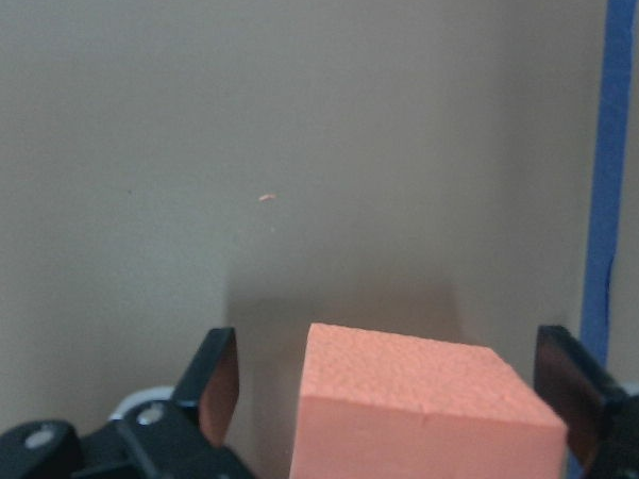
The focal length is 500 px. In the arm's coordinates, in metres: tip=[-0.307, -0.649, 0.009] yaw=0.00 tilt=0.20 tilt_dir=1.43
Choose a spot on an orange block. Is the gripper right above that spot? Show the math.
Orange block: pixel (396, 407)
Spot straight below the gripper: (384, 342)
Error right in the image ≈ -0.001 m
Error up in the image ≈ 0.000 m
Image right, in the arm's axes = (cos(yaw), sin(yaw)) = (cos(0.00), sin(0.00)) = (1.000, 0.000)
Image up, in the arm's axes = (-sin(yaw), cos(yaw)) = (0.000, 1.000)
Move = error right * image right + error up * image up = -0.001 * (1.000, 0.000) + 0.000 * (0.000, 1.000) = (-0.001, 0.000) m
New position = tip + move = (-0.307, -0.649) + (-0.001, 0.000) = (-0.308, -0.649) m
Distance to move = sqrt((-0.001)^2 + 0.000^2) = 0.001 m
Lined up (within 0.02 m)? 0.001 < 0.02, so yes
